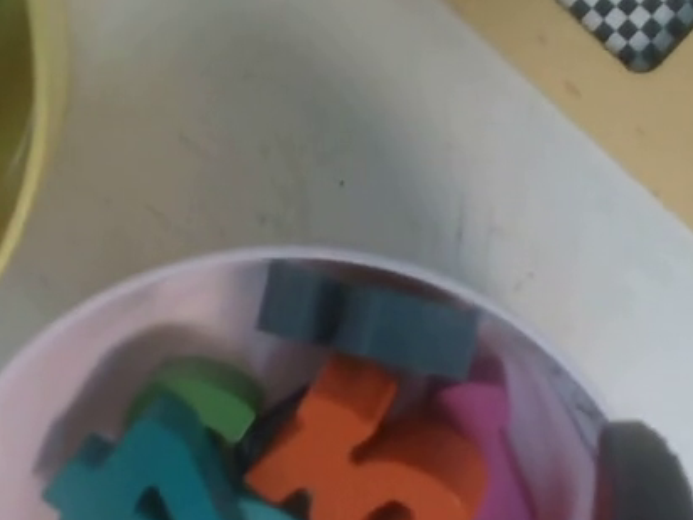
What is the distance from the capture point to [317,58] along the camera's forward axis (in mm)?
189

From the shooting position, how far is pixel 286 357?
0.661 feet

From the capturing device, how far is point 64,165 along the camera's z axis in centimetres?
19.8

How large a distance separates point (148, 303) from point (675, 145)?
0.330 feet

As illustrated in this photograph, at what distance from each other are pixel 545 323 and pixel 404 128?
0.155ft

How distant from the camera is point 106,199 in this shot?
199 millimetres

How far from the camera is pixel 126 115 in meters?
0.195

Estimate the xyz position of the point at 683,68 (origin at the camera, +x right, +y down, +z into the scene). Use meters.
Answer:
(0.060, -0.034, 0.179)

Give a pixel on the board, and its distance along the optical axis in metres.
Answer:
(690, 108), 0.181 metres

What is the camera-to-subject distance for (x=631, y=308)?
0.644ft

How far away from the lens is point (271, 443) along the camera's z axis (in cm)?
19.5

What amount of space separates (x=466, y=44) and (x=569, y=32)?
18 mm

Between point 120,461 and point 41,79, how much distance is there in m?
0.072

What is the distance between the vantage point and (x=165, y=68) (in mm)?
192

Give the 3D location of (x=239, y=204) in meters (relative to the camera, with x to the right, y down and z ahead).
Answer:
(-0.020, -0.011, 0.197)
